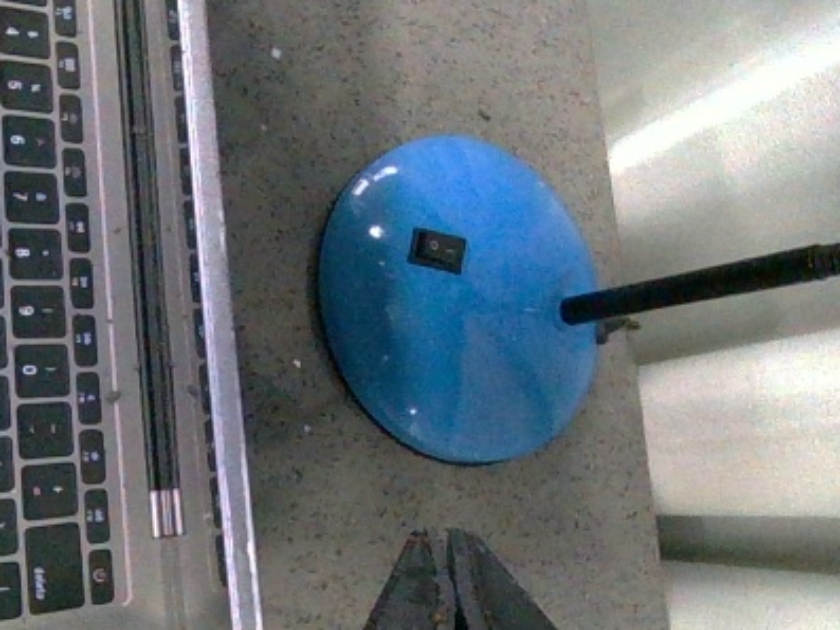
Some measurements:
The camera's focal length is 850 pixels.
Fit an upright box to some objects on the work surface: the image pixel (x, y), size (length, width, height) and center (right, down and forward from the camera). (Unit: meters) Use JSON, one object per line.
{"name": "blue round object", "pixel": [447, 263], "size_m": [0.135, 0.120, 0.036], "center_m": [0.018, -0.008, 0.348]}

